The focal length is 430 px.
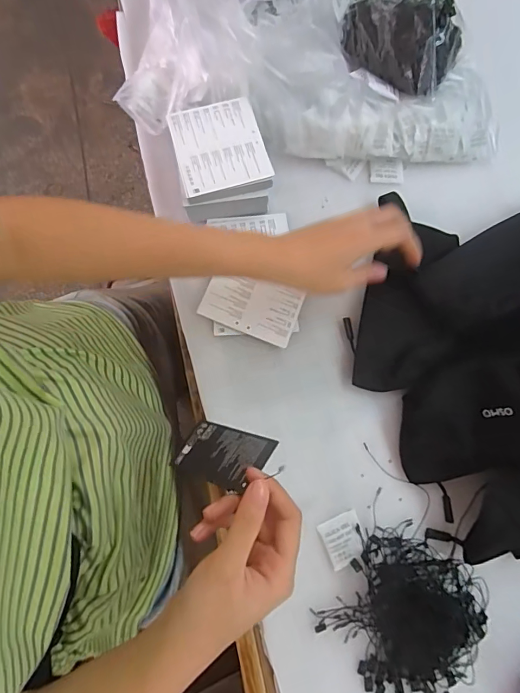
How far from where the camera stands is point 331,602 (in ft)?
1.393

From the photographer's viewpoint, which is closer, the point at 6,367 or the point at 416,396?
the point at 6,367

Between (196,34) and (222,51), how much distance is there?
0.127ft

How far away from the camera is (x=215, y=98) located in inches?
17.12

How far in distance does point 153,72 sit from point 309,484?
1.554 ft

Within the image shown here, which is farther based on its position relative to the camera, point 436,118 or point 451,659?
point 436,118

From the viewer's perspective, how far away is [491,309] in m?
0.419

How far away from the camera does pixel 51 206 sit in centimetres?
32.0

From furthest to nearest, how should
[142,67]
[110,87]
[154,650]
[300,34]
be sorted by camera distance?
[110,87], [142,67], [300,34], [154,650]

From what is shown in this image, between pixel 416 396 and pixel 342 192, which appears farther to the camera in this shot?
pixel 342 192

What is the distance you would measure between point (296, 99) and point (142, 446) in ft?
1.297

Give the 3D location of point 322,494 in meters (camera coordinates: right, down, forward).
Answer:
(0.059, 0.139, 0.437)

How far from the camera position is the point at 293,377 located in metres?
0.451

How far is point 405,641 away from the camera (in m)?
0.421

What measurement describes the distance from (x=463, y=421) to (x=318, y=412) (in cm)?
13.6

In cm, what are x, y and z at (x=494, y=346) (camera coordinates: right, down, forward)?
(21.7, -0.3, 41.0)

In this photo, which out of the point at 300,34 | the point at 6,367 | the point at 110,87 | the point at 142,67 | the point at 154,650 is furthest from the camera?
the point at 110,87

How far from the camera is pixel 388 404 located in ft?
1.483

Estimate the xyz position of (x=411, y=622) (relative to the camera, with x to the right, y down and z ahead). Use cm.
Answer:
(13.3, 24.1, 42.1)

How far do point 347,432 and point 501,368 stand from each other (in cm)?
15.5

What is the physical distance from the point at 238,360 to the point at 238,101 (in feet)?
0.899

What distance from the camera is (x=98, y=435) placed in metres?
0.355

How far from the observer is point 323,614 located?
1.385ft
